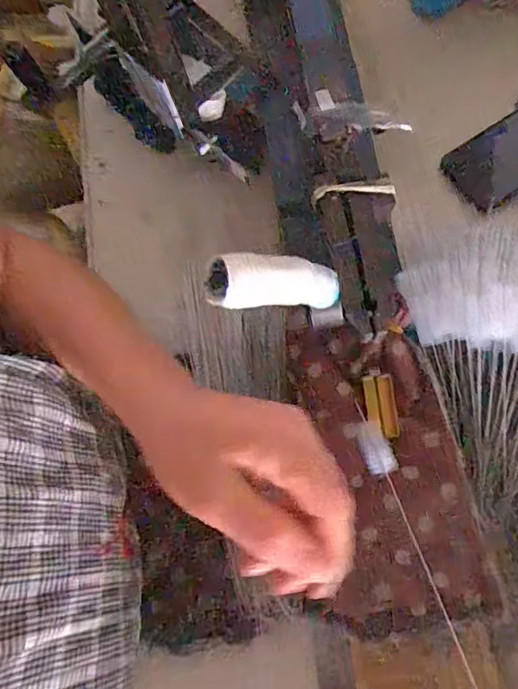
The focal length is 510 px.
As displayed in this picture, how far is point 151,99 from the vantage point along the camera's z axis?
0.446m

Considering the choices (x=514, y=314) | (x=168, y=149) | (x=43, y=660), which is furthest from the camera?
(x=168, y=149)

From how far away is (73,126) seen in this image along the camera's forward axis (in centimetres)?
53.4

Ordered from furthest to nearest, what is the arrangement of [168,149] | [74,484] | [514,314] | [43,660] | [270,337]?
[168,149] → [270,337] → [514,314] → [74,484] → [43,660]

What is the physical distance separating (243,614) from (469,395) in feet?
0.832

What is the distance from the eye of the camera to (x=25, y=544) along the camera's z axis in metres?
0.266

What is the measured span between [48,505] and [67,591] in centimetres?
4.5

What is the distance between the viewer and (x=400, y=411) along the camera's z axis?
0.405 metres

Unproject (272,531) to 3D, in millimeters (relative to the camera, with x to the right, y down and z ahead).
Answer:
(7, 83, 234)

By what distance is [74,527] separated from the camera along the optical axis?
296 millimetres

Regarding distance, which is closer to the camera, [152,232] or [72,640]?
[72,640]

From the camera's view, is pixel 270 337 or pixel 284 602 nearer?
pixel 284 602

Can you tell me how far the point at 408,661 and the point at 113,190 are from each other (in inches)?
20.31

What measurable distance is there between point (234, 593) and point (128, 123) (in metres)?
0.449

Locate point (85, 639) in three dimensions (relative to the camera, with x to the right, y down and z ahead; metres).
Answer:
(-0.089, 0.153, 0.286)

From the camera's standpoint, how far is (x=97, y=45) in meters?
0.416

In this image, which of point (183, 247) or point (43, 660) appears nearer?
point (43, 660)

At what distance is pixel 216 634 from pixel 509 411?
0.292m

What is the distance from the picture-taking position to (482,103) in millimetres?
744

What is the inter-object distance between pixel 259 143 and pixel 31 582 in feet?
1.312

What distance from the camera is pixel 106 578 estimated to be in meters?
0.310

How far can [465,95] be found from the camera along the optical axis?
73.4cm

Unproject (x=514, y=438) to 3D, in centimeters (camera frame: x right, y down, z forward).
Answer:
(19.7, 7.2, 38.4)
